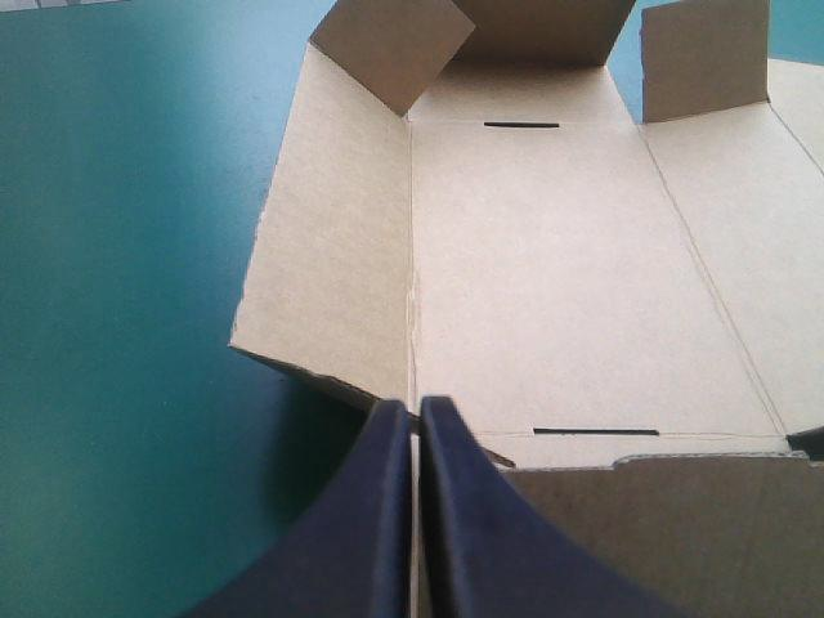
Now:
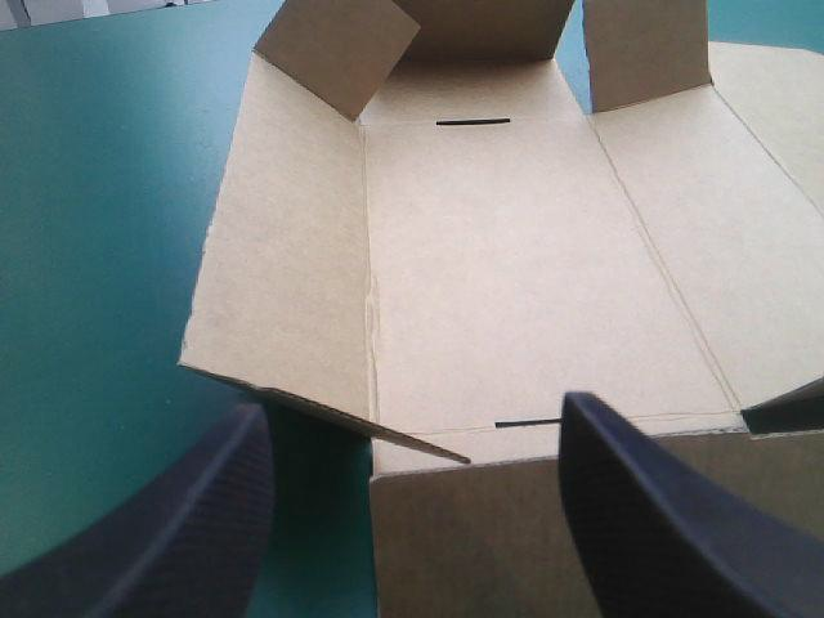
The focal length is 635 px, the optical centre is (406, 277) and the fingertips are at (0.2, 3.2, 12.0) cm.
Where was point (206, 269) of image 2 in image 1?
[258, 254]
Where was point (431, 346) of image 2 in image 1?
[472, 347]
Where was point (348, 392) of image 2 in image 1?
[388, 385]
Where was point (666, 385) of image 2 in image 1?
[710, 404]
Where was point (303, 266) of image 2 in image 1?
[349, 258]
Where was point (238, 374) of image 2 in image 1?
[288, 359]
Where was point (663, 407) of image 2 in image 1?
[706, 426]
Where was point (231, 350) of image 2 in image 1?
[278, 336]
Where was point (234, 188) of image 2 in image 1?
[286, 176]
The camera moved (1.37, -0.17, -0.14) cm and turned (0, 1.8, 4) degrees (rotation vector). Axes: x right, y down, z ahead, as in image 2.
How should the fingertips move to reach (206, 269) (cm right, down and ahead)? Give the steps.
Match in image 1: (258, 254)
Lens distortion: small
With the camera's turn undone = (258, 254) rotated by (0, -1.8, -4) degrees = (236, 265)
Parallax in x = 236 - 206 = 30 px
Pixels from centre = 236 - 406 = -170 px
Depth = (focal length * move right - pixels from centre * move ahead) / parallax = (635 * 1.37 - (-170) * (-0.14)) / 30 = (869.95 - 23.8) / 30 = 846.15 / 30 = 28.2 cm
Right of the camera = (x - centre x) * depth / focal length = (206 - 406) * 28.2 / 635 = -8.9 cm
Down from the camera = (y - centre y) * depth / focal length = (269 - 277) * 28.2 / 635 = -0.4 cm
Offset = (right, down, depth) - fingertips = (-8.9, -0.4, 28.2) - (0.2, 3.2, 12.0) = (-9.1, -3.6, 16.2) cm
Would the fingertips close on that exact spot? no
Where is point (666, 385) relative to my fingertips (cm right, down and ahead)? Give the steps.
Match in image 1: (710, 404)
Lens distortion: small
With the camera's turn undone = (710, 404) rotated by (0, -1.8, -4) degrees = (694, 382)
Parallax in x = 694 - 666 = 28 px
Pixels from centre = 694 - 406 = 288 px
Depth = (focal length * move right - pixels from centre * move ahead) / parallax = (635 * 1.37 - 288 * (-0.14)) / 28 = (869.95 - (-40.32)) / 28 = 910.27 / 28 = 32.5 cm
Right of the camera ≈ 13.1 cm
Down from the camera ≈ 5.5 cm
Offset = (right, down, depth) - fingertips = (13.1, 5.5, 32.5) - (0.2, 3.2, 12.0) = (12.9, 2.3, 20.5) cm
Would the fingertips close on that exact spot? no
